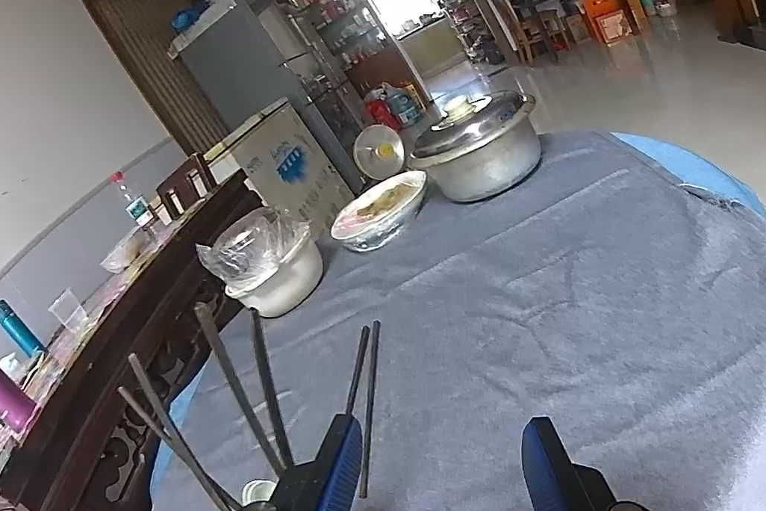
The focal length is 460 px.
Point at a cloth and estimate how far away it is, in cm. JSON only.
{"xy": [626, 306], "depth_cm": 38.2}
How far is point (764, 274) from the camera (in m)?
0.317
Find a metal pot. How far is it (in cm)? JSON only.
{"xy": [485, 148], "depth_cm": 61.4}
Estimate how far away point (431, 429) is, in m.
0.394
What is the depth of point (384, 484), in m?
0.370
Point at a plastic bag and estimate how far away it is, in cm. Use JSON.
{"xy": [248, 252], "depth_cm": 67.4}
